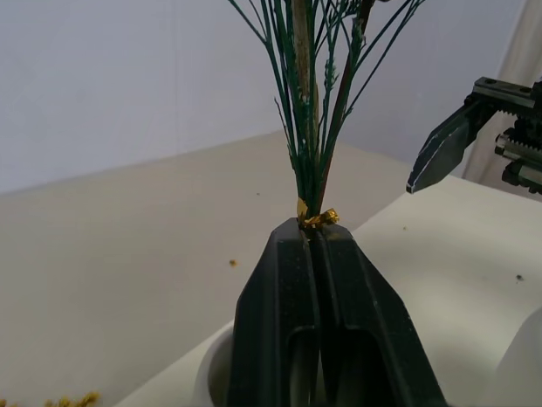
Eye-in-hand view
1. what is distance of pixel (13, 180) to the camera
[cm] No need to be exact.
48
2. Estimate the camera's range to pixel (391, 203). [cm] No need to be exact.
56
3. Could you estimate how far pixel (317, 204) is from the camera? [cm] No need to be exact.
9
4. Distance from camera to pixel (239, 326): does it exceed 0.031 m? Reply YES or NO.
YES
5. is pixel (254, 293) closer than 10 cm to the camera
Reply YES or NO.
YES
